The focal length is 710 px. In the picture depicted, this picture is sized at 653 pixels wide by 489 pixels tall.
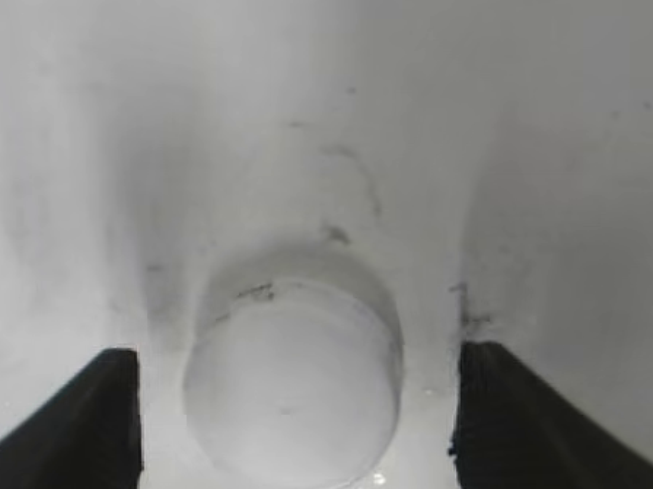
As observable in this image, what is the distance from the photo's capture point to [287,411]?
0.126 m

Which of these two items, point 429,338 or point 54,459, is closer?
point 54,459

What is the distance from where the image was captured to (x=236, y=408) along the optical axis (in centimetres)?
12.6

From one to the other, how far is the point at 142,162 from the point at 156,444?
0.180 feet

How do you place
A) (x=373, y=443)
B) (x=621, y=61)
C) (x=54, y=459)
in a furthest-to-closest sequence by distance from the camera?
(x=373, y=443)
(x=621, y=61)
(x=54, y=459)

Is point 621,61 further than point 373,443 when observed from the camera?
No

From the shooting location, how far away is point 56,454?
8.4 cm

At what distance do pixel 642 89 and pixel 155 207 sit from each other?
77 millimetres

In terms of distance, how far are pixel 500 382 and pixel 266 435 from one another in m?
0.045

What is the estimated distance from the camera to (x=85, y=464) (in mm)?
93

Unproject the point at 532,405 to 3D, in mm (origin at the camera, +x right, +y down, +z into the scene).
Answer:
(27, 21, 96)

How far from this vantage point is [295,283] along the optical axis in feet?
0.398

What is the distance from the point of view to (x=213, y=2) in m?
0.108

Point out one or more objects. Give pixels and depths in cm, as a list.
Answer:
- cap (292, 389): 12.5 cm

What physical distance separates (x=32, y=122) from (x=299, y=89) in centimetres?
4.5

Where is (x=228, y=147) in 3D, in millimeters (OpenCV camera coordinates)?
(-16, -16, 115)

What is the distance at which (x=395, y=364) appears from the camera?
0.405ft

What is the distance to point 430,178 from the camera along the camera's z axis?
11.3 centimetres
